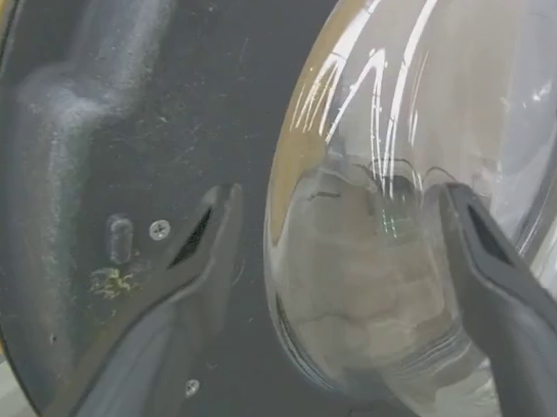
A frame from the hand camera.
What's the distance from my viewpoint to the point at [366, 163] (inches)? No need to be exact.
roughly 8 inches
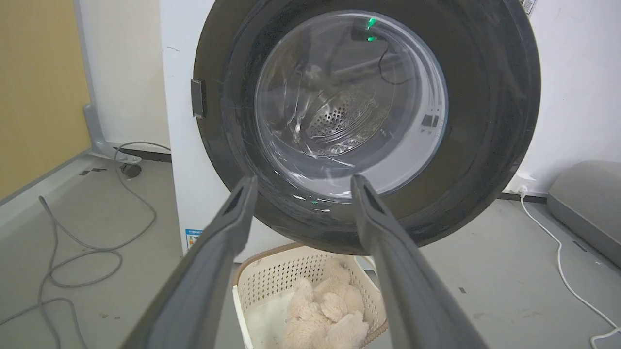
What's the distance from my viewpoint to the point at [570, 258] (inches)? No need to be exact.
roughly 37 inches
